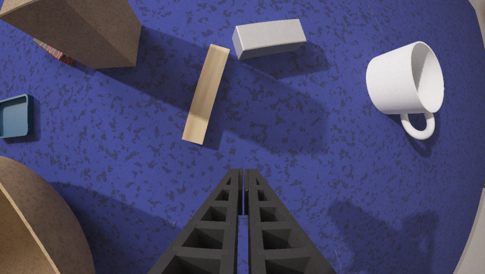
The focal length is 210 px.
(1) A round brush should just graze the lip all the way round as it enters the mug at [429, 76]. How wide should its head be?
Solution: ~7 centimetres.
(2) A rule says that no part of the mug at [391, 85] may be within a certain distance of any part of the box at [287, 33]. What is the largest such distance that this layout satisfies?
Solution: ~9 centimetres.
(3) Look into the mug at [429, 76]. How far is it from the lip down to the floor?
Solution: ~6 centimetres.
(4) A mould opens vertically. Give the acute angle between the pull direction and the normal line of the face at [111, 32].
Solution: ~90°.
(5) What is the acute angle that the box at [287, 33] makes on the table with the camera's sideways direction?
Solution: ~15°.
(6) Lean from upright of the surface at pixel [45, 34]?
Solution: ~0°.
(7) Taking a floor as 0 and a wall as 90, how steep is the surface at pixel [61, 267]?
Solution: ~89°.
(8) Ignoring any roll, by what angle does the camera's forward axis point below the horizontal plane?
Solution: ~80°.
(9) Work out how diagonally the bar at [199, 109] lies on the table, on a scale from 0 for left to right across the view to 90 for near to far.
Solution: ~75°.
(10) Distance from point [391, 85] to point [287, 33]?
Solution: ~11 centimetres.
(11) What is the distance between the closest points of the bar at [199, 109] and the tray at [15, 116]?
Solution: ~17 centimetres.
